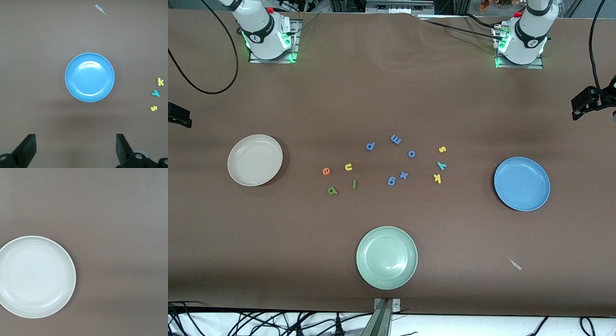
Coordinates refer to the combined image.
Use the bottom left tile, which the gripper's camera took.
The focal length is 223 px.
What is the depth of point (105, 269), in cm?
53.1
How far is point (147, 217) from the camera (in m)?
0.500
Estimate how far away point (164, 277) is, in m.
0.538
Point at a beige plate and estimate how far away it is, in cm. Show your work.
Location: (32, 276)
Edges: (3, 247), (62, 306)
Size in pixels = sqrt((62 - 3)^2 + (306 - 247)^2) = 83 px
True size: about 19.9 cm
Depth = focal length * true size / size in pixels = 223 * 19.9 / 83 = 53.5 cm
